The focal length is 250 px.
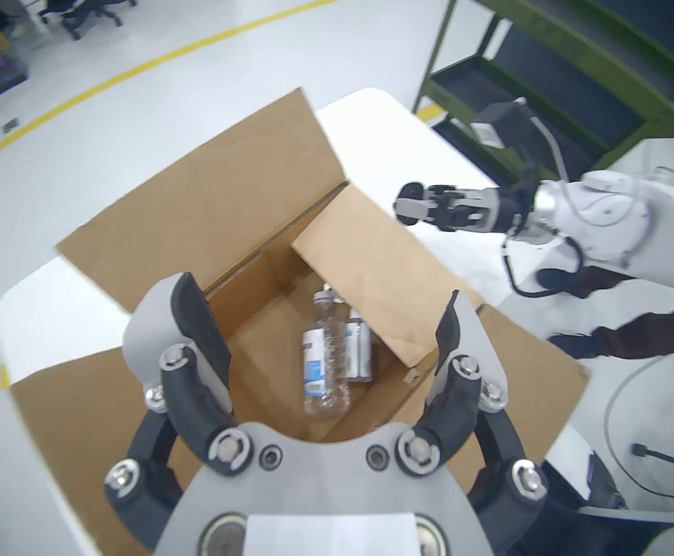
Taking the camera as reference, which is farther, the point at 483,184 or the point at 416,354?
the point at 483,184

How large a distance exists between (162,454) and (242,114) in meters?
1.757

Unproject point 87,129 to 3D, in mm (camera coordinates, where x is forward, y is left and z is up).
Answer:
(1334, 1385, 872)

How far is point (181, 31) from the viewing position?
5.580 feet

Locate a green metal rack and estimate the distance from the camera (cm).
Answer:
(527, 78), 100.7 cm

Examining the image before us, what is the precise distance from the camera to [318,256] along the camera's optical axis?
34.7 centimetres

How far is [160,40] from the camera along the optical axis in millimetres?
1651

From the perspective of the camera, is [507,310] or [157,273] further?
[507,310]

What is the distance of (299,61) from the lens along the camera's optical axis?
5.330 ft

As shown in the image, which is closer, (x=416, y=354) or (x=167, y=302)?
(x=167, y=302)

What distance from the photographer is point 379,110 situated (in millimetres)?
615

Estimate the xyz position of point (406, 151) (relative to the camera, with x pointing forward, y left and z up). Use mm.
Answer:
(575, -185, 298)

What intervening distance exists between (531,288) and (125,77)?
268.3cm

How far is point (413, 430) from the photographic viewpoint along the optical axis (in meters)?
0.061

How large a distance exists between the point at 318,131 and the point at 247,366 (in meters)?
0.361

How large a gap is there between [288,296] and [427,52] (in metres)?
2.302

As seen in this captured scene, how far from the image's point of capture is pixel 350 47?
67.54 inches

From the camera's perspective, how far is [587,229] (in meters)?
0.269
